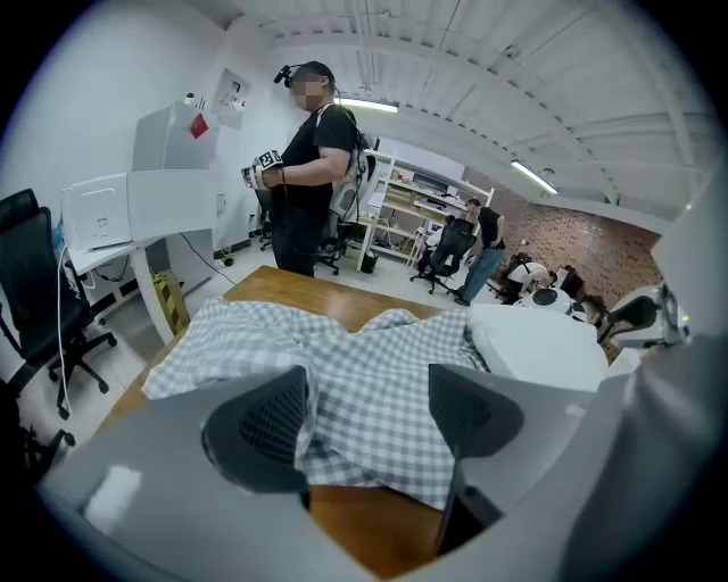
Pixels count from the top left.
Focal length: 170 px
How far off is the point at [295, 246] from whoever took this picture? (in centimetres) Round it. Number only.
93
depth of the point at [336, 127]
(in centimetres) Round it. Number only.
66
How far is the point at [325, 163] located from the point at [336, 127]? (in centimetres) Round it. Number only.
21
Depth difference? the point at [369, 269] vs. the point at [284, 250]. (in centimetres) Round it. Number only.
180
please estimate depth for the point at [287, 160]
(in centimetres) Round it. Number only.
74
